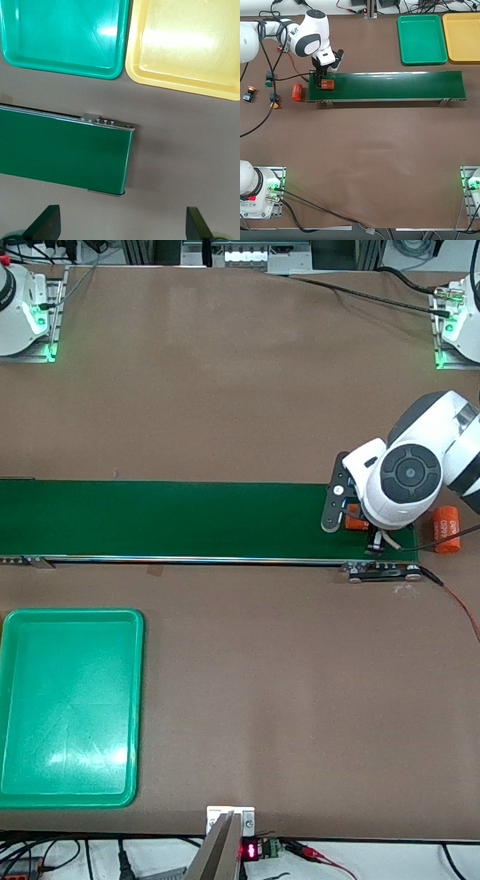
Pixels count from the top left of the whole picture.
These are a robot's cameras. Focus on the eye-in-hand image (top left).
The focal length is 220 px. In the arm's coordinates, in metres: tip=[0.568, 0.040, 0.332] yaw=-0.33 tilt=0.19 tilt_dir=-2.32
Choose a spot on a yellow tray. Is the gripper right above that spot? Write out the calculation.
Yellow tray: pixel (204, 50)
Where the gripper would land: (144, 117)
Offset right in the picture ≈ 0.121 m
Offset up in the picture ≈ 0.141 m
Picture right, in the arm's axes = (cos(yaw), sin(yaw)) = (cos(-0.33), sin(-0.33)) = (0.946, -0.324)
Picture up, in the arm's axes = (-sin(yaw), cos(yaw)) = (0.324, 0.946)
Move = offset right × picture right + offset up × picture up = 0.121 × (0.946, -0.324) + 0.141 × (0.324, 0.946) = (0.160, 0.094) m
Goal = tip + move = (0.568, 0.040) + (0.160, 0.094) = (0.728, 0.134) m
Distance to move = √(0.160² + 0.094²) = 0.186 m
Lined up (within 0.02 m)? 0.186 ≥ 0.02, so no
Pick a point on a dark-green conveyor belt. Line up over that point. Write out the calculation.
Dark-green conveyor belt: pixel (44, 155)
Where the gripper would land: (144, 117)
Offset right in the picture ≈ -0.212 m
Offset up in the picture ≈ -0.069 m
Picture right, in the arm's axes = (cos(yaw), sin(yaw)) = (cos(-0.33), sin(-0.33)) = (0.946, -0.324)
Picture up, in the arm's axes = (-sin(yaw), cos(yaw)) = (0.324, 0.946)
Move = offset right × picture right + offset up × picture up = -0.212 × (0.946, -0.324) + (-0.069) × (0.324, 0.946) = (-0.223, 0.003) m
Goal = tip + move = (0.568, 0.040) + (-0.223, 0.003) = (0.345, 0.043) m
Distance to move = √((-0.223)² + 0.003²) = 0.223 m
Already lined up (within 0.02 m)? 0.223 ≥ 0.02, so no
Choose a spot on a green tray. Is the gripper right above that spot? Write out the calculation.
Green tray: pixel (60, 33)
Where the gripper would land: (144, 117)
Offset right in the picture ≈ -0.173 m
Offset up in the picture ≈ 0.179 m
Picture right, in the arm's axes = (cos(yaw), sin(yaw)) = (cos(-0.33), sin(-0.33)) = (0.946, -0.324)
Picture up, in the arm's axes = (-sin(yaw), cos(yaw)) = (0.324, 0.946)
Move = offset right × picture right + offset up × picture up = -0.173 × (0.946, -0.324) + 0.179 × (0.324, 0.946) = (-0.106, 0.225) m
Goal = tip + move = (0.568, 0.040) + (-0.106, 0.225) = (0.462, 0.265) m
Distance to move = √((-0.106)² + 0.225²) = 0.249 m
Lined up (within 0.02 m)? 0.249 ≥ 0.02, so no
